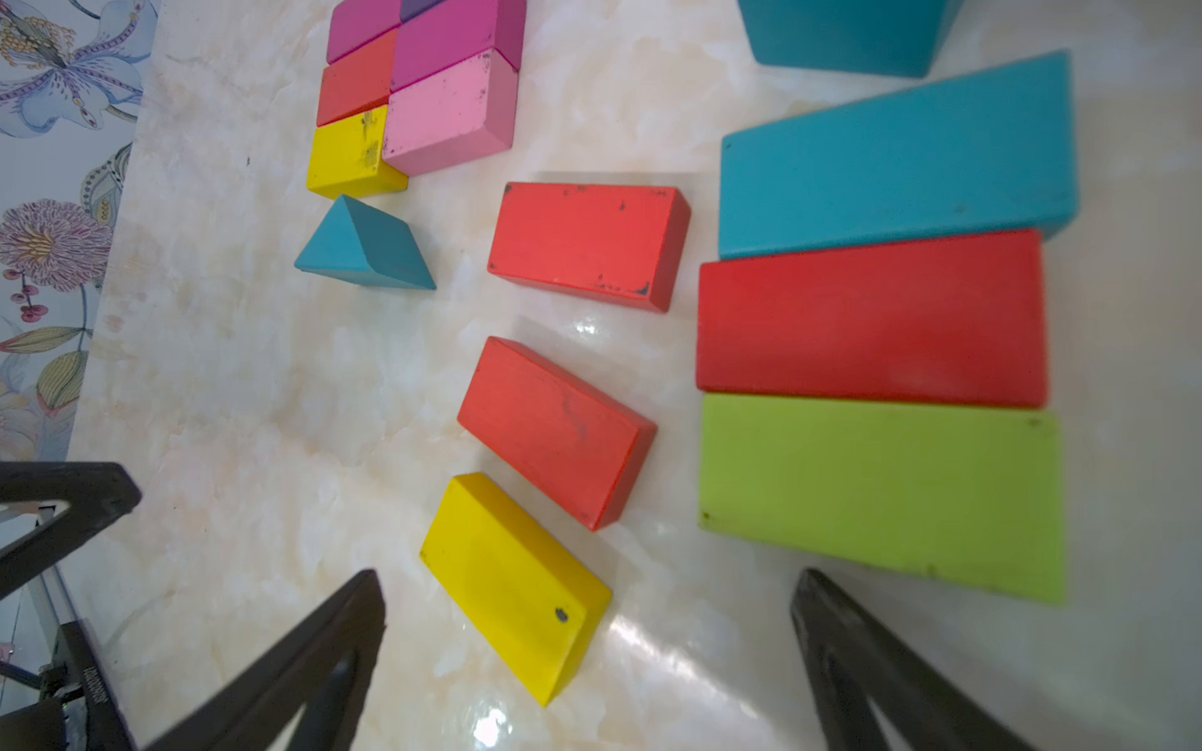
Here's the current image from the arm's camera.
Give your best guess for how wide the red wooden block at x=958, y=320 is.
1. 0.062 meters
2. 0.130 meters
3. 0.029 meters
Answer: 3.
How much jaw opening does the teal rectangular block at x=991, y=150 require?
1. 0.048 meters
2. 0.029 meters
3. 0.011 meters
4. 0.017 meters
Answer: 2.
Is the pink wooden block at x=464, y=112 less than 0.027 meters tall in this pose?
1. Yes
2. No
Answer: 1.
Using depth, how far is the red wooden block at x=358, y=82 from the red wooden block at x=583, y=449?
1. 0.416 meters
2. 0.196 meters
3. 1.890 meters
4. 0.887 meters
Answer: 2.
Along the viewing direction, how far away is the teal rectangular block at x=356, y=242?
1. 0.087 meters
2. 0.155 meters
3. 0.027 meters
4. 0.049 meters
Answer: 2.
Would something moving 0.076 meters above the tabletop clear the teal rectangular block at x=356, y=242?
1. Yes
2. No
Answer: 1.
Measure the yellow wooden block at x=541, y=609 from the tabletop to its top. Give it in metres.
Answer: 0.017 meters.
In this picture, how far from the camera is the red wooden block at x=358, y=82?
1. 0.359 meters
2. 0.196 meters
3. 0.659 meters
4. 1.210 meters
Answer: 2.
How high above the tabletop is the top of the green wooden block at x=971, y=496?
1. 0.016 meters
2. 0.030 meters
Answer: 1.
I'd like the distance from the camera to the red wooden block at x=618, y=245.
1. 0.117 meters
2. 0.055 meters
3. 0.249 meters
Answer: 1.
